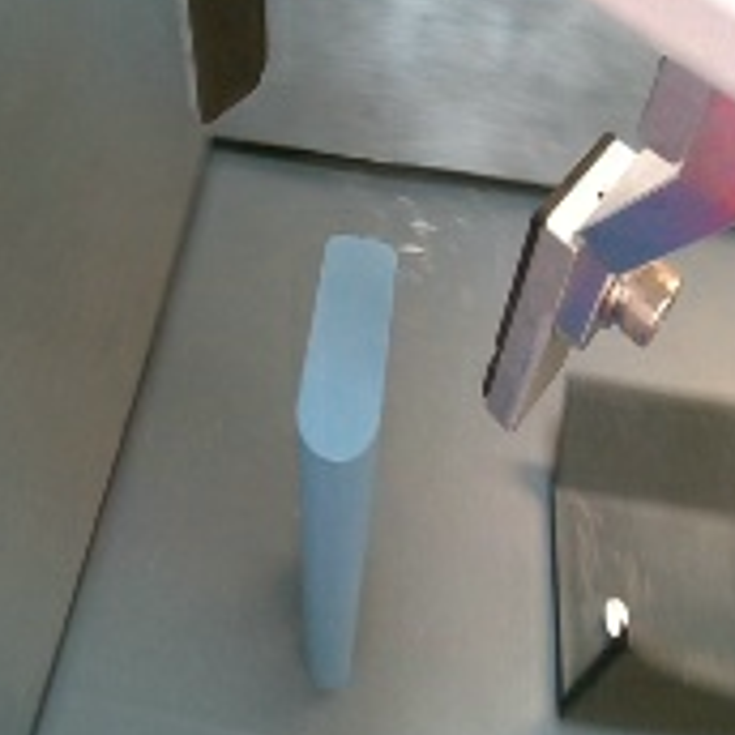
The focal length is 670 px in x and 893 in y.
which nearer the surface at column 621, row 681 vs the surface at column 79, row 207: The surface at column 621, row 681
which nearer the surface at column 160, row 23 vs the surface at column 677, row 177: The surface at column 677, row 177
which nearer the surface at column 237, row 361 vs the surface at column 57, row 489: The surface at column 57, row 489
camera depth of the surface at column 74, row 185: 13 inches
